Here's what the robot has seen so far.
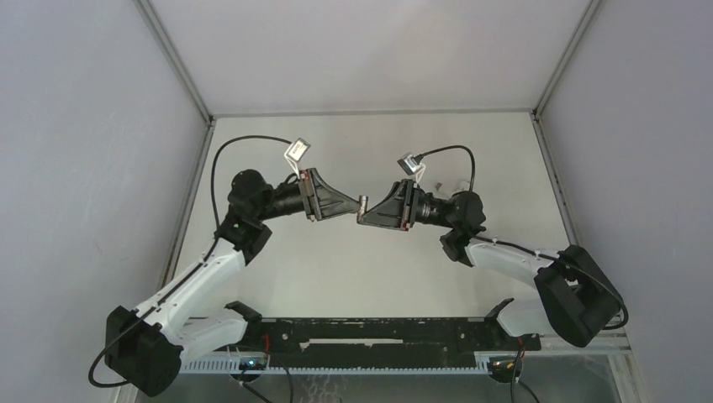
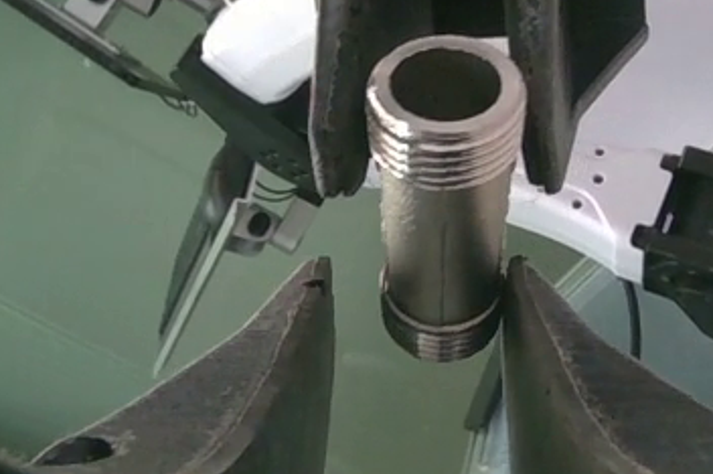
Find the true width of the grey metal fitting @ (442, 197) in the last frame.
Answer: approximately 1.6 centimetres
